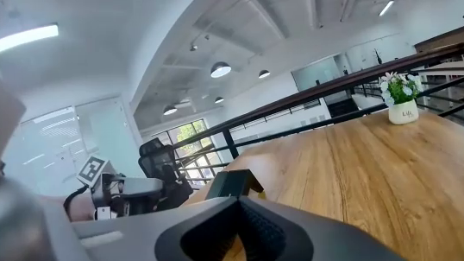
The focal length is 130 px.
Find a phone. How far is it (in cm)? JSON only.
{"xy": [233, 183], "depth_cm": 33.4}
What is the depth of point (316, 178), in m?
0.331
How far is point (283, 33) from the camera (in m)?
4.241
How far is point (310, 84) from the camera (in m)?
5.160
